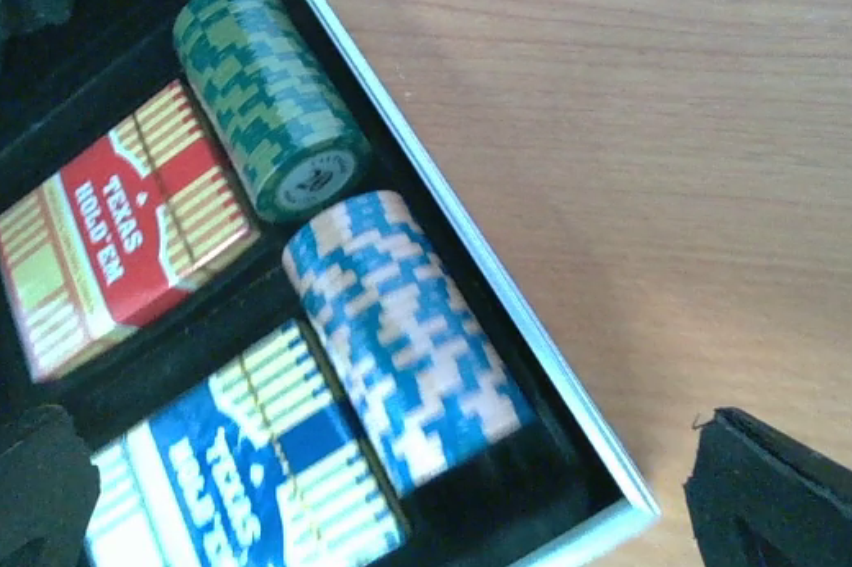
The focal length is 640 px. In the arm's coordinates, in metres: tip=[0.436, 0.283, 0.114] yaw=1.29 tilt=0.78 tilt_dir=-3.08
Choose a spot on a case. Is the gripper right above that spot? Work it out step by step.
Case: pixel (554, 495)
Going straight down, the gripper lands at: (465, 427)
Error right in the picture ≈ 0.018 m
Error up in the picture ≈ -0.016 m
Picture right, in the arm's axes = (cos(yaw), sin(yaw)) = (cos(1.29), sin(1.29)) = (0.277, 0.961)
Picture up, in the arm's axes = (-sin(yaw), cos(yaw)) = (-0.961, 0.277)
Move = error right × picture right + error up × picture up = 0.018 × (0.277, 0.961) + (-0.016) × (-0.961, 0.277) = (0.020, 0.013) m
New position = tip + move = (0.436, 0.283) + (0.020, 0.013) = (0.456, 0.296) m
Length of the move = √(0.020² + 0.013²) = 0.024 m
Lined up (within 0.02 m)? 0.024 ≥ 0.02, so no
